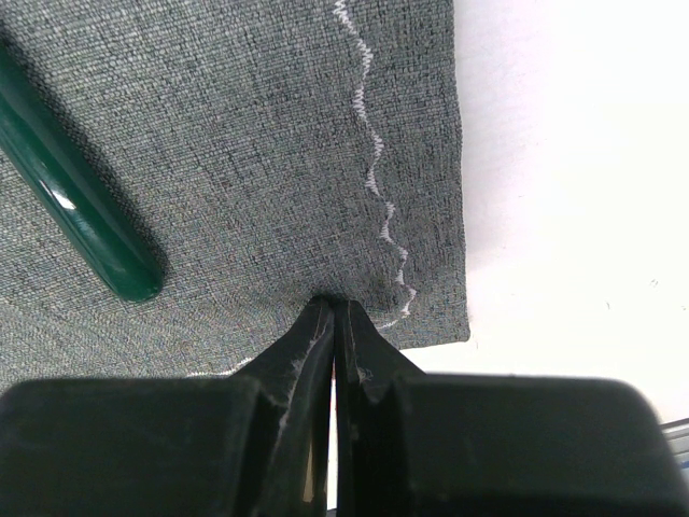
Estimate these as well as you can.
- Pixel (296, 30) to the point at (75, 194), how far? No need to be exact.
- 66 millimetres
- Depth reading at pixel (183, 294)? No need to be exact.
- 136 millimetres
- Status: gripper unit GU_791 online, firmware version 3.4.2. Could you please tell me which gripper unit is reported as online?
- Gripper unit GU_791.
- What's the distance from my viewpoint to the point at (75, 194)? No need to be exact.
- 102 millimetres
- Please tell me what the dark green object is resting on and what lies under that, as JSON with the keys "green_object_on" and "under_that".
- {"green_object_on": "grey cloth", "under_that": "white surface"}
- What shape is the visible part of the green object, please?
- It is long and rod-like with a rounded end.
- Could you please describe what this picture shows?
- A close-up from a gripper camera shows black gripper fingers over a grey cloth with pale zigzag stitching, with a glossy dark green rod-like object lying on the cloth and a white surface beneath.
